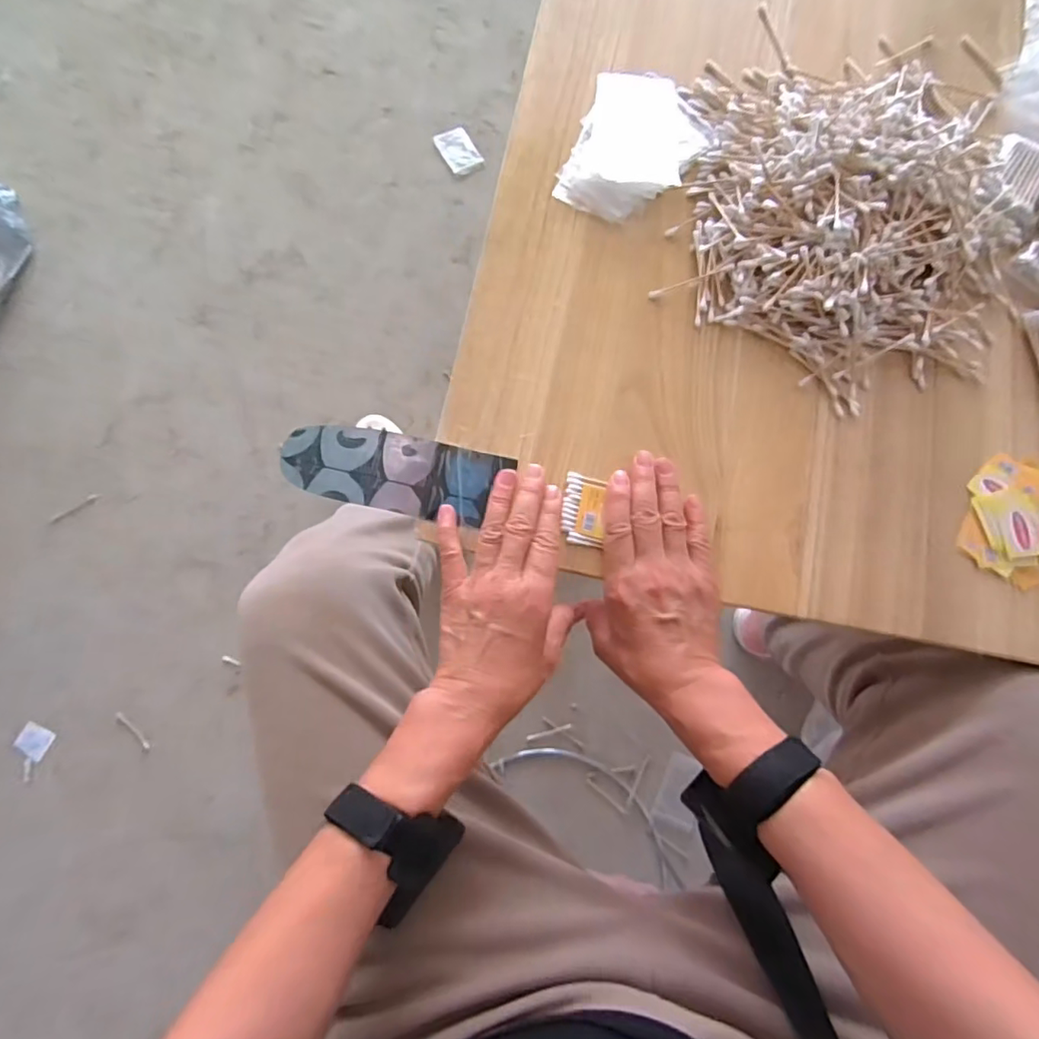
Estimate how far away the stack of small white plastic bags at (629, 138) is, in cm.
49.9
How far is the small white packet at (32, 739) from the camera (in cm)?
87.5
